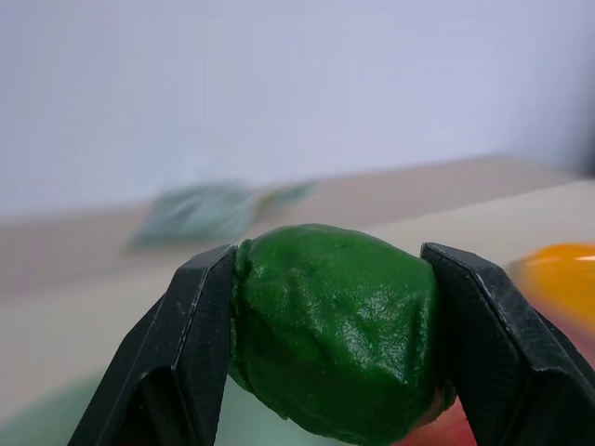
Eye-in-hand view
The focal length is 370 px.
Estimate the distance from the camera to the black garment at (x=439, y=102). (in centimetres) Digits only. not in view
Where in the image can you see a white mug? white mug not visible
What's the depth of the green fruit at (x=336, y=329) in this frame? (in centimetres) Digits only. 7.3
